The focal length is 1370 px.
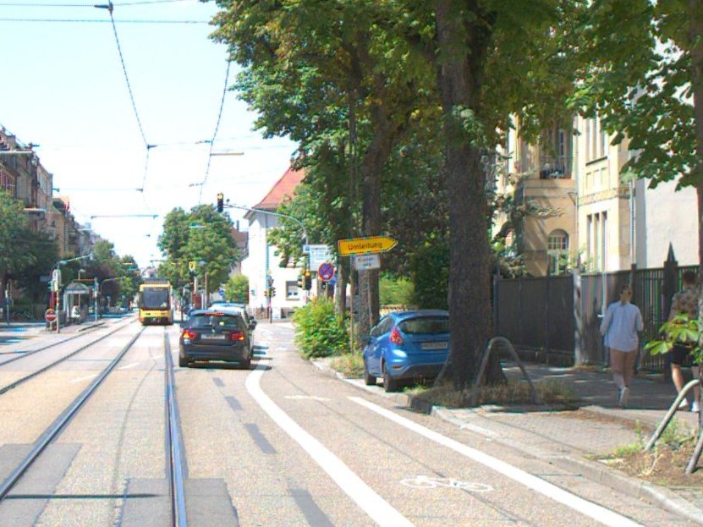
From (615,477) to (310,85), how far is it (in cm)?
2440

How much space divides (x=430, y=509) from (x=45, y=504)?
292 cm

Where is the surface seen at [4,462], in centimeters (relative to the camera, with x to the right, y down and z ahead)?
(-340, 186, 1310)

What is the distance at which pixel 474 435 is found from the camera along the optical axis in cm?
1713

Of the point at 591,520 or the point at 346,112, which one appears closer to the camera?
the point at 591,520

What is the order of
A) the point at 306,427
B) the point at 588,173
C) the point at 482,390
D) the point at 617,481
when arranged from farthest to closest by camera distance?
the point at 588,173 → the point at 482,390 → the point at 306,427 → the point at 617,481

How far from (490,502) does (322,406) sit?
10.6 metres

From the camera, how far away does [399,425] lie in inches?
725

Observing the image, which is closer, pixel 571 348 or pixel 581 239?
pixel 571 348

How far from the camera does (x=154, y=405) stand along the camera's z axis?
2051 cm

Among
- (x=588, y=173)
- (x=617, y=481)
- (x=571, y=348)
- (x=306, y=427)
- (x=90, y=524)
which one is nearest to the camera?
(x=90, y=524)

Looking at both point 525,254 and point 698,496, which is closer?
point 698,496

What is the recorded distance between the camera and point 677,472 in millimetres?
12360

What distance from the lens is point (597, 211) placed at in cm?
4852

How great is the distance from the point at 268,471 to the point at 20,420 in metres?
6.62

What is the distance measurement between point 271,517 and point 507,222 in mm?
44162

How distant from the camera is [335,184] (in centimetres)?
4301

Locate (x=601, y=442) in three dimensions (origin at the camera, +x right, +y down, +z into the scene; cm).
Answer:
(285, 197, 1610)

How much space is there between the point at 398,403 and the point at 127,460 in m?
9.98

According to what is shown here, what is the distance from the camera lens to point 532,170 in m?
49.3

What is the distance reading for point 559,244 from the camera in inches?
2006

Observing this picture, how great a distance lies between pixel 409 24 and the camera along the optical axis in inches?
897

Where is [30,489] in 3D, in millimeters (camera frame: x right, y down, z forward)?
(-2646, 1778, 11040)
